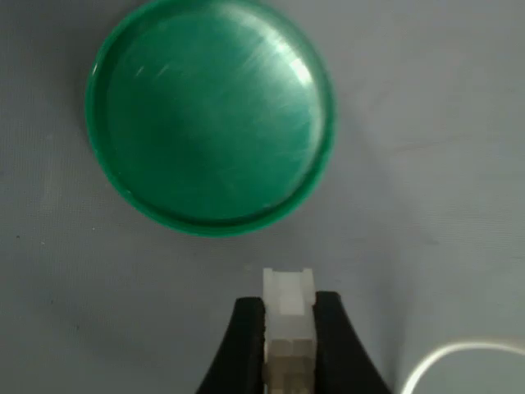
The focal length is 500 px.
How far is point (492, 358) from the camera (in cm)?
22.7
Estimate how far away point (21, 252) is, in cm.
20.1
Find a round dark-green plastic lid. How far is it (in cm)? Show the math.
Location: (210, 115)
Edge pixels: (86, 117), (334, 117)
Span in the image = 334 − 86 = 248 px
Actual span ≈ 8.8 cm
Distance = focal length × actual span ÷ span in the image = 500 × 8.8 ÷ 248 = 17.7 cm
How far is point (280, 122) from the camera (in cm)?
18.1
